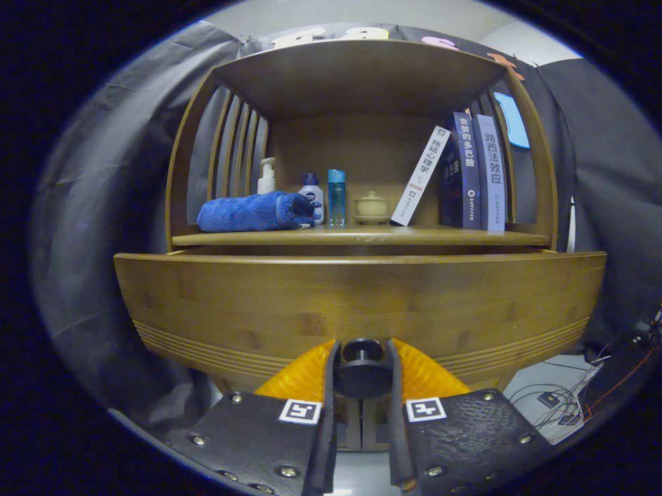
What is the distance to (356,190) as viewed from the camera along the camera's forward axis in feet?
1.87

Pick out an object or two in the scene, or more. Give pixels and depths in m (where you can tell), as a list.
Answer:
- white pump bottle [266, 177]: 0.498 m
- rolled blue towel [256, 211]: 0.305 m
- small dark-capped bottle [311, 193]
- lidded cup [372, 206]: 0.469 m
- countertop [360, 237]: 0.235 m

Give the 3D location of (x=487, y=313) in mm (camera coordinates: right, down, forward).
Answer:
(119, 58, 137)

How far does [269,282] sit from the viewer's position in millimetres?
163

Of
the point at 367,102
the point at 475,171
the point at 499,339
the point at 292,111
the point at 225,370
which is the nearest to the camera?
the point at 499,339

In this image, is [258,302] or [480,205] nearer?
[258,302]

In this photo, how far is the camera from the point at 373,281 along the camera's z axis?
0.15m

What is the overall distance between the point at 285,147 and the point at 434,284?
0.60 m

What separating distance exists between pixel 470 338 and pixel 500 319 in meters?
0.03

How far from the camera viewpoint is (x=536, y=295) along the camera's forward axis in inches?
4.98

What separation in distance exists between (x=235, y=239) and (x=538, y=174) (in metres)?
0.43

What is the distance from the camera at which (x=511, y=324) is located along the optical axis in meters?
0.13

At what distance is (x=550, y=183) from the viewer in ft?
0.60

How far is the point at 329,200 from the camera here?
50.9 cm

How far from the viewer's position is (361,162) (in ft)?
1.83

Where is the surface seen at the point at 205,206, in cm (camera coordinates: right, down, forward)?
(-20.8, -7.8, 32.3)

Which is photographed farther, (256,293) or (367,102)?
(367,102)

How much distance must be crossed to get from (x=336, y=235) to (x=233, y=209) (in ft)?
0.57
